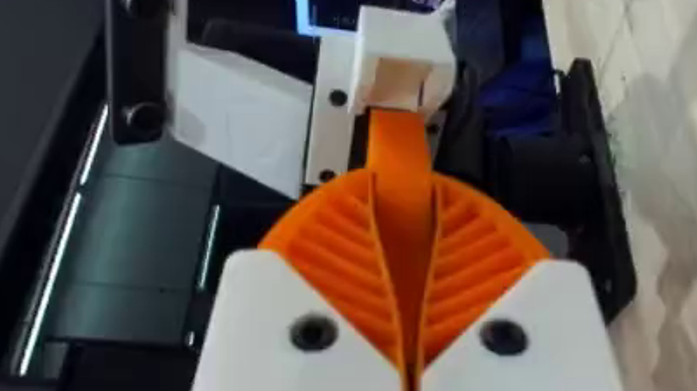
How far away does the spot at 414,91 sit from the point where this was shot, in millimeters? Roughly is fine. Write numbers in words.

two hundred fourteen millimetres

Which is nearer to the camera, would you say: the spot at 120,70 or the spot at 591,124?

the spot at 120,70

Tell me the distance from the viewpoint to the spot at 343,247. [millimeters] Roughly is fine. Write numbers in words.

one hundred forty-three millimetres

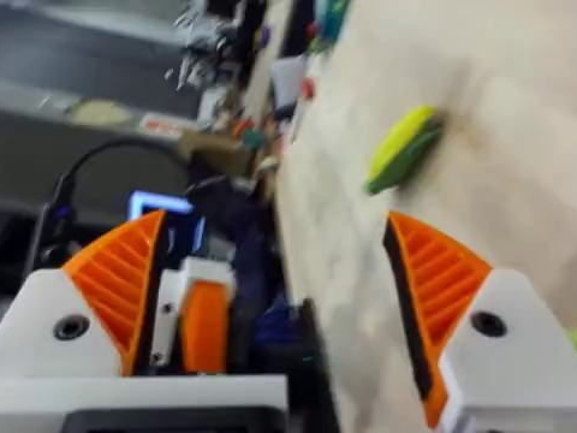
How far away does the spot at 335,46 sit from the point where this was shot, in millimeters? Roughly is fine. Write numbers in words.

seven hundred twenty-seven millimetres

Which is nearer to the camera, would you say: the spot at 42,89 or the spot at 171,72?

the spot at 42,89

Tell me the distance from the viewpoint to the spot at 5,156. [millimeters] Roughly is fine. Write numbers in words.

three thousand six hundred nine millimetres

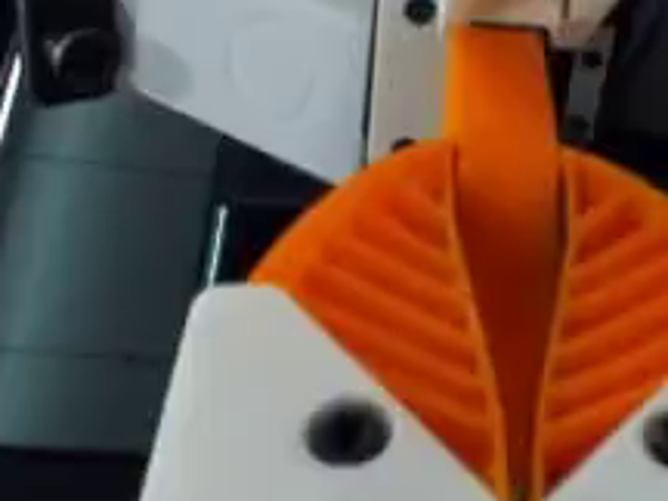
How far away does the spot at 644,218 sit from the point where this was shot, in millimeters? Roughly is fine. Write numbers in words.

one hundred forty-nine millimetres

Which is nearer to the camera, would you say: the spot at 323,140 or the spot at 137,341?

the spot at 323,140

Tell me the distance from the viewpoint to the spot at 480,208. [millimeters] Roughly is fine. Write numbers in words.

one hundred sixty-one millimetres

